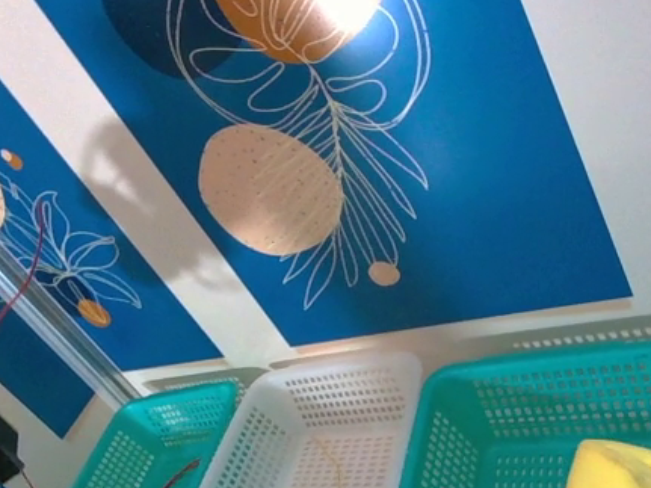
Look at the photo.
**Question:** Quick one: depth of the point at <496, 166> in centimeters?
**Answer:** 55.0 cm

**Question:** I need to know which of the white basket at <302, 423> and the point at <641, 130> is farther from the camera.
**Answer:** the white basket at <302, 423>

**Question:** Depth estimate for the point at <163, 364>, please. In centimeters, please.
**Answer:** 94.8 cm

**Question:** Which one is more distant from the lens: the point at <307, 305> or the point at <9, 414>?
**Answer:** the point at <9, 414>

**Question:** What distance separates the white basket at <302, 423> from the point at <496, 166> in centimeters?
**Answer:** 46.9 cm

